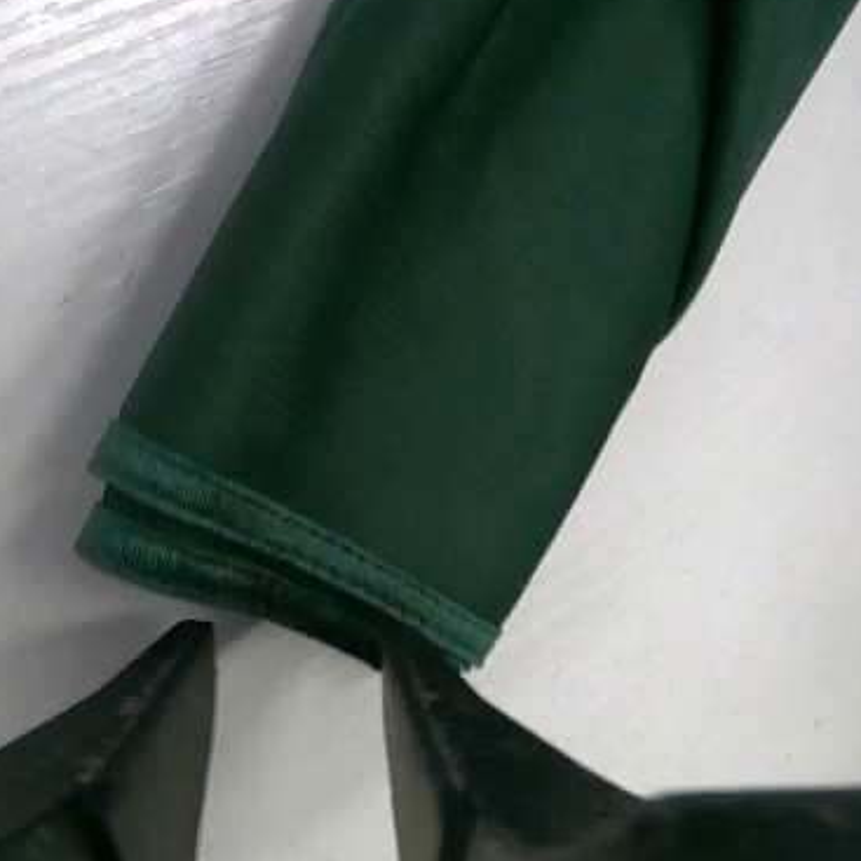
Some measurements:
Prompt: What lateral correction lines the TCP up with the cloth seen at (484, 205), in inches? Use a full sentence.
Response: The TCP must translate sideways to align with the cloth seen at (484, 205), by 1.1 in right.

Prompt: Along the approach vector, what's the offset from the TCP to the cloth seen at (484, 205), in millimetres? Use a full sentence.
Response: Counting only the direction the gripper points, the cloth seen at (484, 205) is ahead of the jaw tips by 43 mm.

